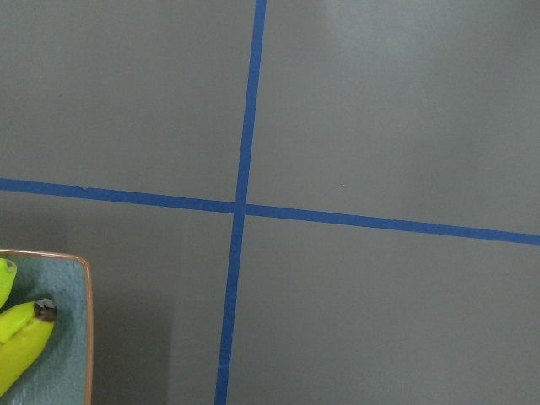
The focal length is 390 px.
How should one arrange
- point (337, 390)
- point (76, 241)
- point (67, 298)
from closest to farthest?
1. point (67, 298)
2. point (76, 241)
3. point (337, 390)

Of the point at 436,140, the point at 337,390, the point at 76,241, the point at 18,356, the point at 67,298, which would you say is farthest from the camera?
the point at 436,140

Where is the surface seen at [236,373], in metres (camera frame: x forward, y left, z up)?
(0.342, 0.029, -0.148)

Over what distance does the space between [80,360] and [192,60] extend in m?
0.264

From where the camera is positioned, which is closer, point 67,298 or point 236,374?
point 67,298

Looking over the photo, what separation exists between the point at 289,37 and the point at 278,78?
4.3 centimetres

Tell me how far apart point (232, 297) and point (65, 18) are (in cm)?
28.8

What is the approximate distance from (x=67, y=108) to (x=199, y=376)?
25.9cm

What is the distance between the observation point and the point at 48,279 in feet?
0.901

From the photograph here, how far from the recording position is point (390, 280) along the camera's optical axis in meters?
0.371

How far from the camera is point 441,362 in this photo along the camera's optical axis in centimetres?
37.1

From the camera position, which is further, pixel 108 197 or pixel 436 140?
pixel 436 140

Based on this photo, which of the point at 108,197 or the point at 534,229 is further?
the point at 534,229

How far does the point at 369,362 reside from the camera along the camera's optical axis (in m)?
0.361

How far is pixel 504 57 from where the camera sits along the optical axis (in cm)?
41.1

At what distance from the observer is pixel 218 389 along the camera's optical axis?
338 mm

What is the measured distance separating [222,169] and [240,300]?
0.391ft

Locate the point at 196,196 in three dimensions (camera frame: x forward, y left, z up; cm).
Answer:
(35.0, 6.6, 0.7)

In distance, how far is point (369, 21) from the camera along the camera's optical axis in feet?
1.280

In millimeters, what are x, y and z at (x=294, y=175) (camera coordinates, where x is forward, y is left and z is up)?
(365, -23, 27)

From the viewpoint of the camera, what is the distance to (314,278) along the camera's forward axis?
36.0cm

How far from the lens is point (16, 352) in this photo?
251mm

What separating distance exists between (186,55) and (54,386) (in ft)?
0.945
